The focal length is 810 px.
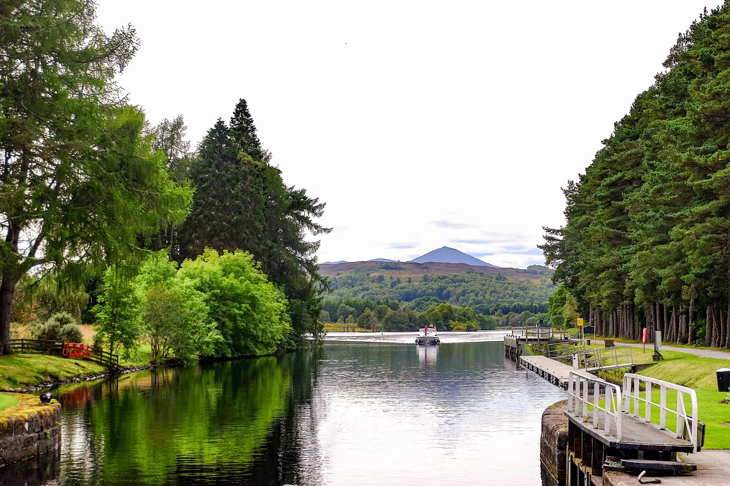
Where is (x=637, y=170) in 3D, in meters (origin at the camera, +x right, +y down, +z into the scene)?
(23.72, -6.36, 69.92)

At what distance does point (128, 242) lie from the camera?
140 ft

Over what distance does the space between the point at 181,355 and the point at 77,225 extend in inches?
991

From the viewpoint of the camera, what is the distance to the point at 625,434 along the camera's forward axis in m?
15.3

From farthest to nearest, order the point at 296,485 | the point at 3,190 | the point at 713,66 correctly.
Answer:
the point at 713,66 → the point at 3,190 → the point at 296,485

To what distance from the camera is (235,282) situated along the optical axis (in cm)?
7469

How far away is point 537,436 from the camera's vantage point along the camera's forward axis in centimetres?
2849

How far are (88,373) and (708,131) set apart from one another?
40410 millimetres

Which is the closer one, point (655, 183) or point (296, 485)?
point (296, 485)

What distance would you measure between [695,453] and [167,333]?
2021 inches

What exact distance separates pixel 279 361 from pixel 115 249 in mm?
34870

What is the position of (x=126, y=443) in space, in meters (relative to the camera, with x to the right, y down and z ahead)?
(-7.59, 6.39, 26.08)

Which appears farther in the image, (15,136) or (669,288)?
(669,288)

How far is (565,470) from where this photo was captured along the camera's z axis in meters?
20.3

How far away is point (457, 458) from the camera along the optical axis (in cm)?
2415

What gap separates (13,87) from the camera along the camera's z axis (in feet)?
124

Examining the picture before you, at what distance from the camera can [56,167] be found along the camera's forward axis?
38884mm

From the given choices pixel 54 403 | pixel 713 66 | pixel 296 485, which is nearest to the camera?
pixel 296 485

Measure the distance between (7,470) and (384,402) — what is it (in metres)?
21.3

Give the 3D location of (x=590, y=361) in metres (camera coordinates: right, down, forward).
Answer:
(14.44, 7.58, 51.61)

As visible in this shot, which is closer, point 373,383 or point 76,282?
point 76,282

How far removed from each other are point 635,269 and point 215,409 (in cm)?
3709

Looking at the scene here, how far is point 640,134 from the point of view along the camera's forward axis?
73.4 metres
